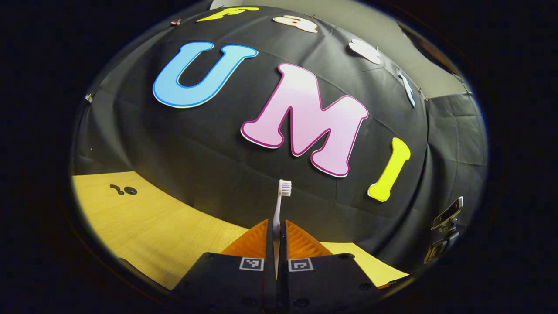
- Depth estimate for the white toothbrush located at (x=284, y=188), please.
- 6.6 in
- What's the 3D distance the white toothbrush located at (x=284, y=188) to the point at (x=266, y=163)?
- 8.5 in
- What's the distance to the point at (x=195, y=222) from the camera position?
- 12.8 in
